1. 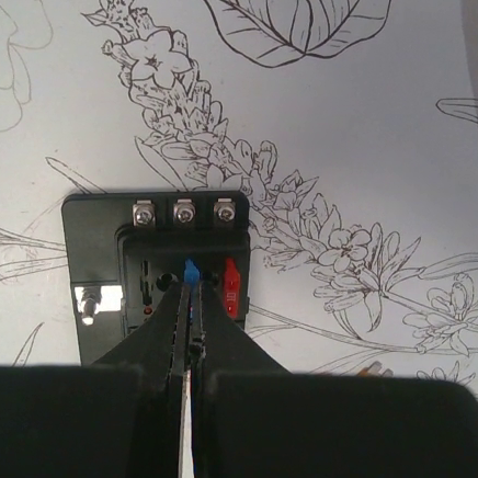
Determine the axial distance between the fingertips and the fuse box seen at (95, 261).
0.019 m
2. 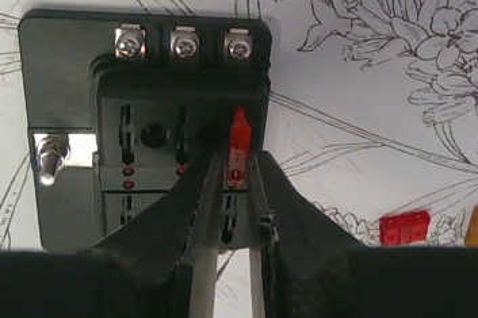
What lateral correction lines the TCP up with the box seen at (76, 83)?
left: 0.042 m
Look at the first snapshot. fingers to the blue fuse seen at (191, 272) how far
0.009 m
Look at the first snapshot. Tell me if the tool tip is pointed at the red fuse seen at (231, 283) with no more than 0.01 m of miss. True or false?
false
